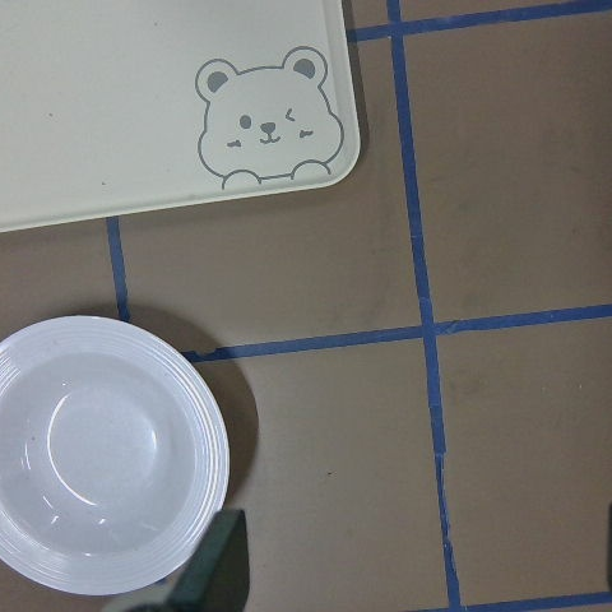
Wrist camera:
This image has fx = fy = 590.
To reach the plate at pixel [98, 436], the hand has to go left.
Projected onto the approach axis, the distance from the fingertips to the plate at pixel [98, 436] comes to 12.7 inches.
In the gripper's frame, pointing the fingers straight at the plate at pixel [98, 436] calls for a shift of 9.7 inches left and 3.4 inches down.
